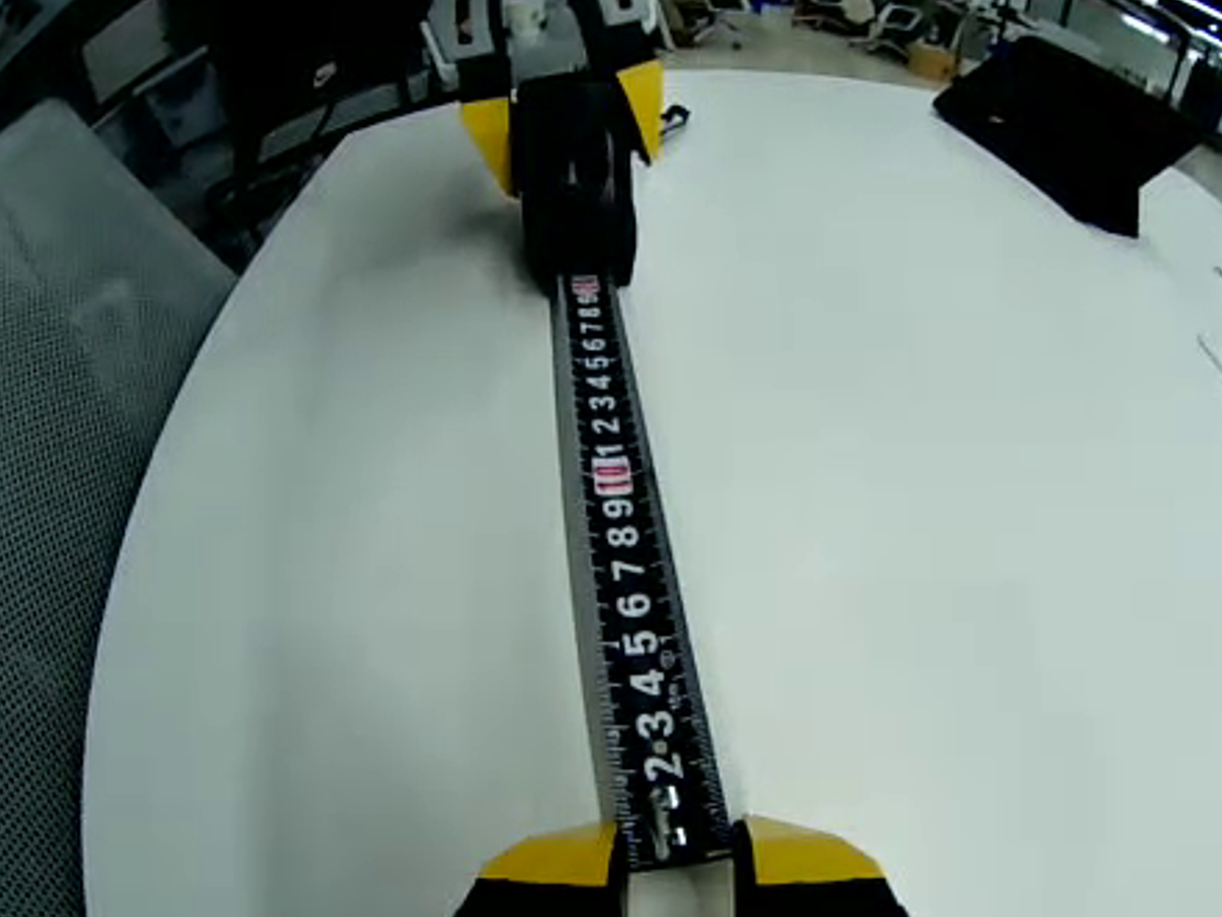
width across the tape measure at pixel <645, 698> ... 2.5 centimeters
